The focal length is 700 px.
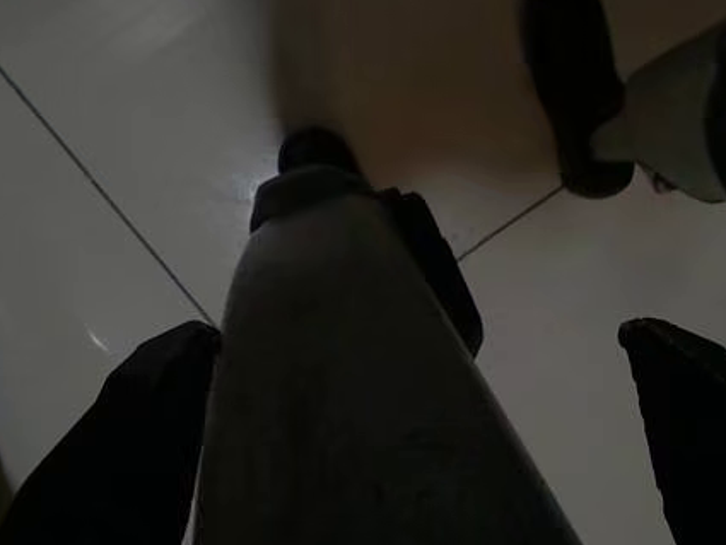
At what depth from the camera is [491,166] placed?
618 mm

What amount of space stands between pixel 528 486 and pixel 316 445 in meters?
0.034

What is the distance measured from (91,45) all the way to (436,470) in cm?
55.7

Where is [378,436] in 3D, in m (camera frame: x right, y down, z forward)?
(0.003, 0.026, 0.112)

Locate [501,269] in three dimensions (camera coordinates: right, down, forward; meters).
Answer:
(0.128, -0.004, 0.638)

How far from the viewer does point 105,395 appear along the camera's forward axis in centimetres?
9.3

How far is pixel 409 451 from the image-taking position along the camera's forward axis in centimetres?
10.8

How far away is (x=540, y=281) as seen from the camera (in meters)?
0.645

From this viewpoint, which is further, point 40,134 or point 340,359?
point 40,134

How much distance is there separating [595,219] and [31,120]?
50.2 centimetres

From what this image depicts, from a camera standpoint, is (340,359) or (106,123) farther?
(106,123)

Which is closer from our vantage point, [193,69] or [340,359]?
[340,359]

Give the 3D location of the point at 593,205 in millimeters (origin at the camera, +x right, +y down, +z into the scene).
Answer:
(213, -62, 634)

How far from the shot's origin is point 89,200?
0.601 m

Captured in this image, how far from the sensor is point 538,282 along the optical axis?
0.645m

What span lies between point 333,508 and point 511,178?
0.553 meters

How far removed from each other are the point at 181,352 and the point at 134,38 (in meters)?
0.531

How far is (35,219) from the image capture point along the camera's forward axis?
0.601 metres

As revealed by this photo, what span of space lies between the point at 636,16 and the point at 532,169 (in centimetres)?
15.7

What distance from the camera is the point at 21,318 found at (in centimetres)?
62.0

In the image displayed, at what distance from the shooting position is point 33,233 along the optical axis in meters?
0.604
